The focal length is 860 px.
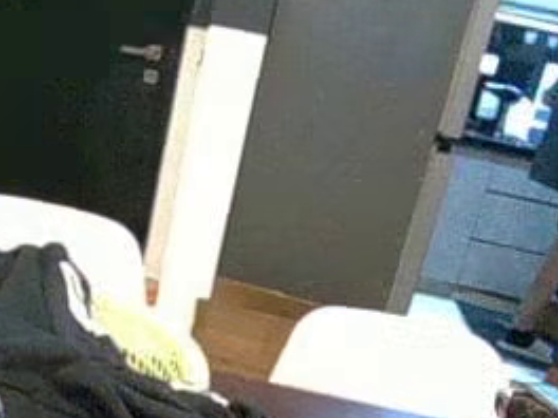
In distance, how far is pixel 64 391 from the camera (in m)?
0.408

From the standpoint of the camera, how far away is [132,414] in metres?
0.416

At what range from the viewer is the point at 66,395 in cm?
40.8

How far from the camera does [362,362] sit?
3.341ft

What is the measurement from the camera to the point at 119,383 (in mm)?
418

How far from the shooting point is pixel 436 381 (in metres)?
1.002

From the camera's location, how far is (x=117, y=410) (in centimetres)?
40.5
